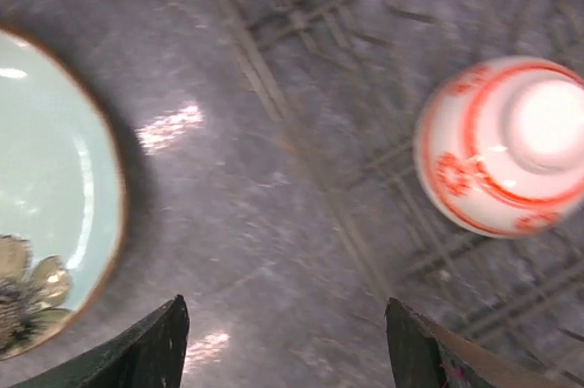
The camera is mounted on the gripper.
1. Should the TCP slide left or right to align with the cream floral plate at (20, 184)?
Left, as far as I can tell.
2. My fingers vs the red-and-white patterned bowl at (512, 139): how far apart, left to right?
Roughly 4.6 in to the right for the red-and-white patterned bowl at (512, 139).
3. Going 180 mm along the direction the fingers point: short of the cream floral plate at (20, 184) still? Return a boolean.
False
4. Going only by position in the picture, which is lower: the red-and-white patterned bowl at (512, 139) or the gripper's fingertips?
The gripper's fingertips are lower in the picture.
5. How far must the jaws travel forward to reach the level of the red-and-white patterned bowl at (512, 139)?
I'd say 4.6 in.
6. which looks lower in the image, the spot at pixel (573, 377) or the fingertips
In the image, the spot at pixel (573, 377) appears lower than the fingertips.
